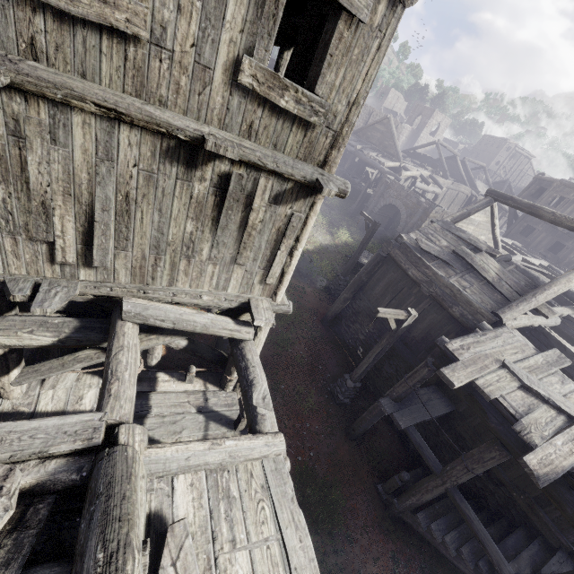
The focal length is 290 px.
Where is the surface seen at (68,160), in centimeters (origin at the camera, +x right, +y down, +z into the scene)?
(-272, -157, 358)

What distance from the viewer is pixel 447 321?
9.77 metres

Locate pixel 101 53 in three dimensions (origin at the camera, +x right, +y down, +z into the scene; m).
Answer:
(-2.03, -2.56, 3.14)

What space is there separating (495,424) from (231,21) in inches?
343

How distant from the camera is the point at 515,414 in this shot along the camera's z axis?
605cm

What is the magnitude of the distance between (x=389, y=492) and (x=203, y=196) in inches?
384

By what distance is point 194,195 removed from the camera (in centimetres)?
434

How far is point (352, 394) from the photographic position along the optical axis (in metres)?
10.9

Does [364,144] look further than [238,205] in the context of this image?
Yes

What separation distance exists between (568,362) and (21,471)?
10938 millimetres

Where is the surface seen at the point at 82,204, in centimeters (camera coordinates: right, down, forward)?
(-282, -113, 395)

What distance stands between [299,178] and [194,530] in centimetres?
479

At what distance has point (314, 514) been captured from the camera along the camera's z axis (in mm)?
7754

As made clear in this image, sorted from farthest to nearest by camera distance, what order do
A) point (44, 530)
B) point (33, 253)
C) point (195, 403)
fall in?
point (195, 403) > point (33, 253) > point (44, 530)

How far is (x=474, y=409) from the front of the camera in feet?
22.9

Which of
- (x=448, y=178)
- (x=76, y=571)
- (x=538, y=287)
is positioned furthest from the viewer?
(x=448, y=178)

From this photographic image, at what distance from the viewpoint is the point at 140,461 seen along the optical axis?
319cm

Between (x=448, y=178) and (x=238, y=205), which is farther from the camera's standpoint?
(x=448, y=178)

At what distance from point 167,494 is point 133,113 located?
4.45 metres

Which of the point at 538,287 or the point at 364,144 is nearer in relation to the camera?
the point at 538,287

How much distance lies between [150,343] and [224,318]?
168 cm

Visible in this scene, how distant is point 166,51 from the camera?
10.8 ft

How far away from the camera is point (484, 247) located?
10.6 metres
